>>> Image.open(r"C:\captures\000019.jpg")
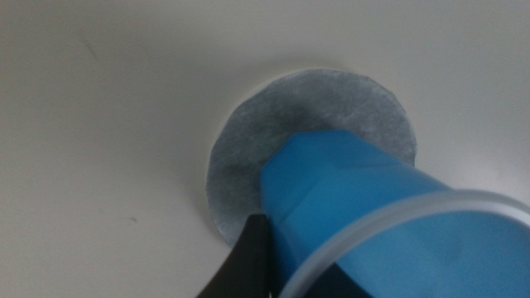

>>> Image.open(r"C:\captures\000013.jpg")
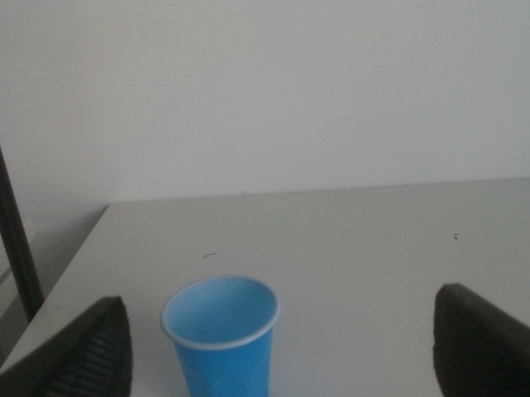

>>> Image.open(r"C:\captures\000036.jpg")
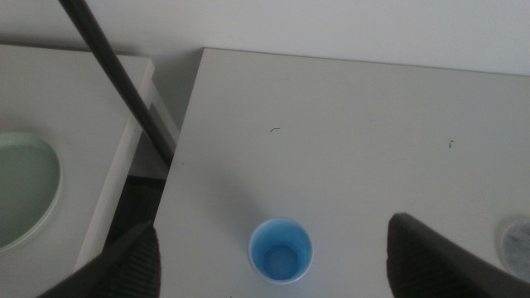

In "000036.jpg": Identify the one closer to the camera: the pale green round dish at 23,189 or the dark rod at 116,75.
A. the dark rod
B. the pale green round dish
A
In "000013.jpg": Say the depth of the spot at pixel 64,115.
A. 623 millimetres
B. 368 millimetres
A
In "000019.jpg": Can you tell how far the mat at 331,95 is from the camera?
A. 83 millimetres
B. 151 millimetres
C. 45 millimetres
B
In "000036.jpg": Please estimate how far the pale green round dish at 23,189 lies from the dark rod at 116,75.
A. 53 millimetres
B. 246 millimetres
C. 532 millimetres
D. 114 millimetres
B
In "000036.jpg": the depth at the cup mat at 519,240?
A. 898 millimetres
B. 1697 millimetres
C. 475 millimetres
C
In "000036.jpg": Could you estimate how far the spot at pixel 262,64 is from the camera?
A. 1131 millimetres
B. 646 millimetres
B
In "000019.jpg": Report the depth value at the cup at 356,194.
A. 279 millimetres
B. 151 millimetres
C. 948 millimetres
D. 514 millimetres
B
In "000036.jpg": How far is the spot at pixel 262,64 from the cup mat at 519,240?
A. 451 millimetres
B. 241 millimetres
A
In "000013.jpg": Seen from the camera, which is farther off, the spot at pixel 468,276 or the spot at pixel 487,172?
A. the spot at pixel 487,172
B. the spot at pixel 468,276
A
